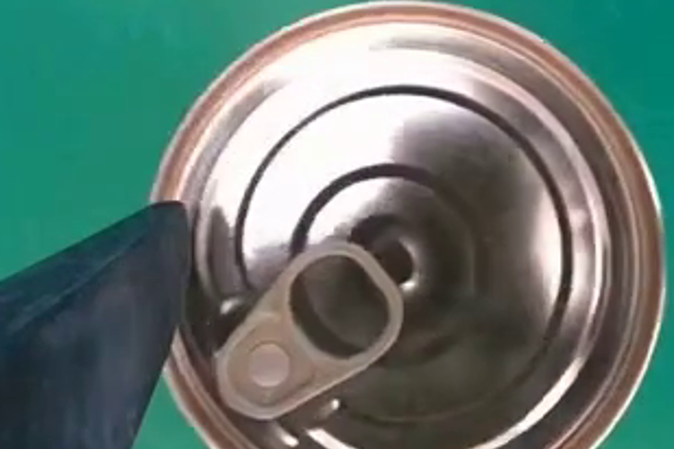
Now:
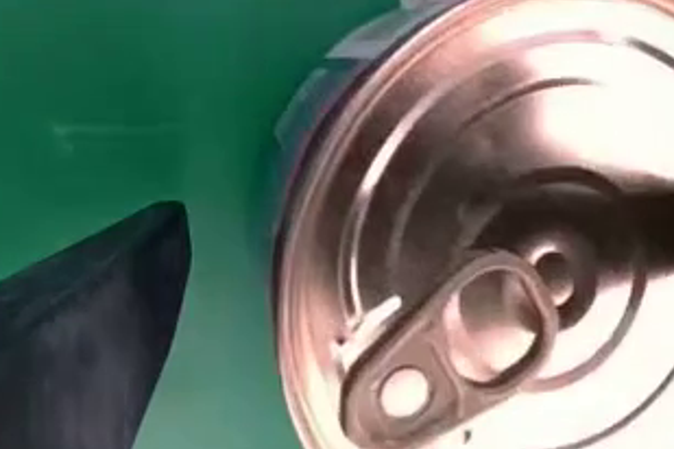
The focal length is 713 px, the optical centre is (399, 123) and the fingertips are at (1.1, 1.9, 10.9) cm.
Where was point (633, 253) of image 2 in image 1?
[466, 240]
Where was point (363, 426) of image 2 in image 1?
[236, 395]
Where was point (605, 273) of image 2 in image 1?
[458, 256]
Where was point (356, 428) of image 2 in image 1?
[231, 397]
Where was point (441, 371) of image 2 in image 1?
[296, 346]
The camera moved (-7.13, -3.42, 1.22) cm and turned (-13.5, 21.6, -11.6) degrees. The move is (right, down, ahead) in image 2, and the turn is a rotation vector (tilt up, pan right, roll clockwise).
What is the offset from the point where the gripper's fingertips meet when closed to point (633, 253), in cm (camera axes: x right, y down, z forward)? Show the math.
In image 1: (466, 240)
Lens distortion: small
Corrected for the turn = (466, 240) rotated by (13.5, -21.6, 11.6) degrees = (184, 54)
Parallax in x = 184 − 633 = -449 px
Pixels from centre = 184 − 399 = -215 px
Depth = (focal length × move right − pixels from centre × move ahead) / parallax = (713 × (-7.13) − (-215) × 1.22) / (-449) = (-5083.69 − (-262.3)) / (-449) = -4821.39 / (-449) = 10.7 cm
Right of the camera = (x − centre x) × depth / focal length = (633 − 399) × 10.7 / 713 = 3.5 cm
Down from the camera = (y − centre y) × depth / focal length = (253 − 123) × 10.7 / 713 = 2.0 cm
From the fingertips = (right, down, depth) − fingertips = (3.5, 2.0, 10.7) − (1.1, 1.9, 10.9) = (2.4, 0.1, -0.2) cm
Is that point where the fingertips would close? maybe
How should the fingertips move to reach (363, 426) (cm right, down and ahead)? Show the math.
In image 1: (236, 395)
Lens distortion: small
Corrected for the turn = (236, 395) rotated by (13.5, -21.6, 11.6) degrees = (-114, 175)
Parallax in x = -114 − 363 = -477 px
Pixels from centre = -114 − 399 = -513 px
Depth = (focal length × move right − pixels from centre × move ahead) / parallax = (713 × (-7.13) − (-513) × 1.22) / (-477) = (-5083.69 − (-625.86)) / (-477) = -4457.83 / (-477) = 9.3 cm
Right of the camera = (x − centre x) × depth / focal length = (363 − 399) × 9.3 / 713 = -0.5 cm
Down from the camera = (y − centre y) × depth / focal length = (426 − 123) × 9.3 / 713 = 4.0 cm
From the fingertips = (right, down, depth) − fingertips = (-0.5, 4.0, 9.3) − (1.1, 1.9, 10.9) = (-1.6, 2.1, -1.6) cm
Is that point where the fingertips would close? maybe
